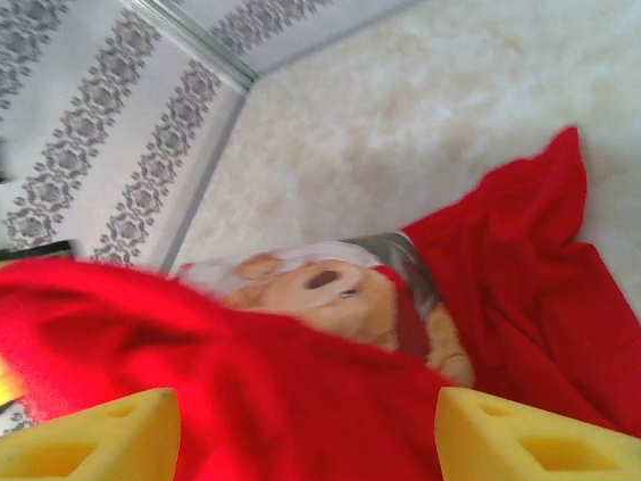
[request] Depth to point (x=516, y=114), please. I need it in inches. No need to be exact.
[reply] 14
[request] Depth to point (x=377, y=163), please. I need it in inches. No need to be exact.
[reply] 18
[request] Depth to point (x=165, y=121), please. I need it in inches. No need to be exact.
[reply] 31
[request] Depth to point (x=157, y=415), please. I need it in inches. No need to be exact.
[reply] 3
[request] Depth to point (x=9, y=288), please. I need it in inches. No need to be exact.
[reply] 6
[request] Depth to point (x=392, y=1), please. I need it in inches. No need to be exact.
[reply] 23
